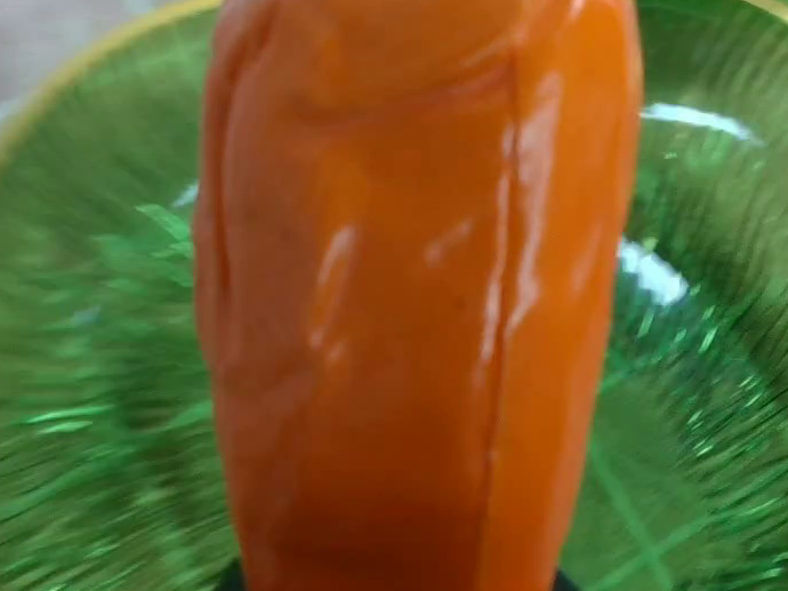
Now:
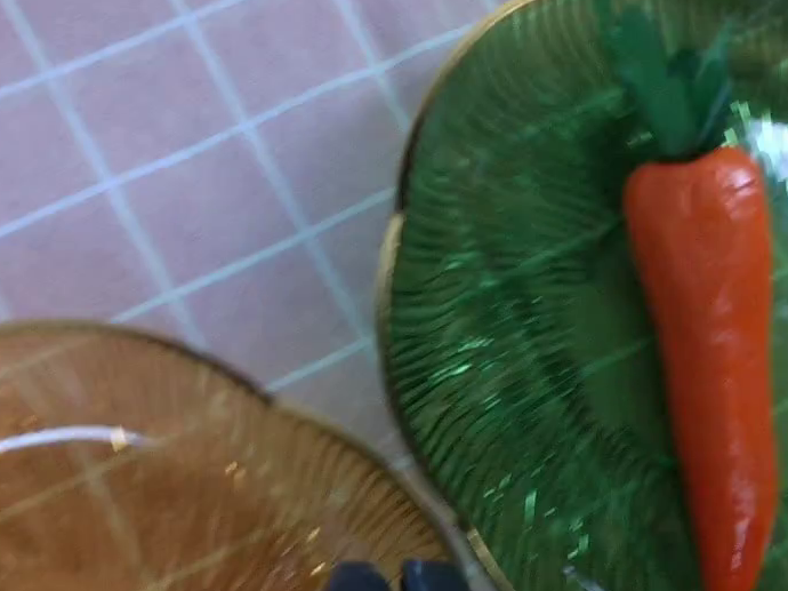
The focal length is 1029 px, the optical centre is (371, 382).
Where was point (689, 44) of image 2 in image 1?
hidden
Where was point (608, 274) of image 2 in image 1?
hidden
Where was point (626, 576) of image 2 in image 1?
out of view
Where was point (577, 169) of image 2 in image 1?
hidden
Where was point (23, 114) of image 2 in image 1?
out of view
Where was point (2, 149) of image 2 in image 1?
out of view
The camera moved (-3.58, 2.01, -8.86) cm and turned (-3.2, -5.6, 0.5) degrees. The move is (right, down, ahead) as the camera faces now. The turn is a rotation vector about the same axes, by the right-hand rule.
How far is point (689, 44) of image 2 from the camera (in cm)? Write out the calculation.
In image 1: hidden, so can't triangulate
Estimated depth ≈ 32.6 cm
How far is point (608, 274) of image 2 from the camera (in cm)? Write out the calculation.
In image 1: hidden, so can't triangulate
Estimated depth ≈ 33.8 cm
